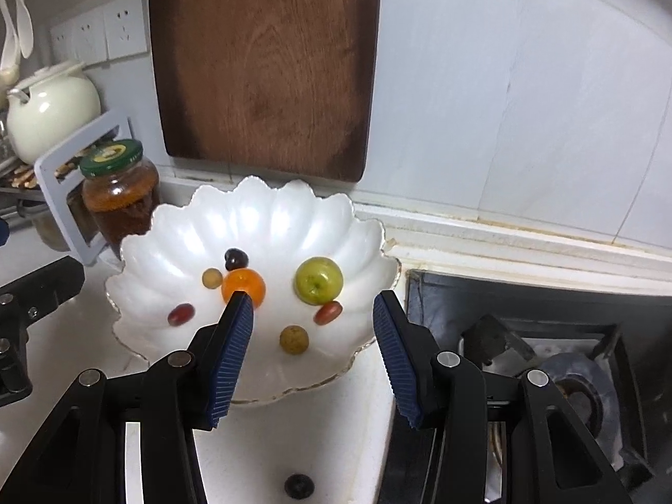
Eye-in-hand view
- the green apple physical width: 0.049 meters.
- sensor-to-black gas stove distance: 0.201 meters.
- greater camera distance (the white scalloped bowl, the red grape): The white scalloped bowl.
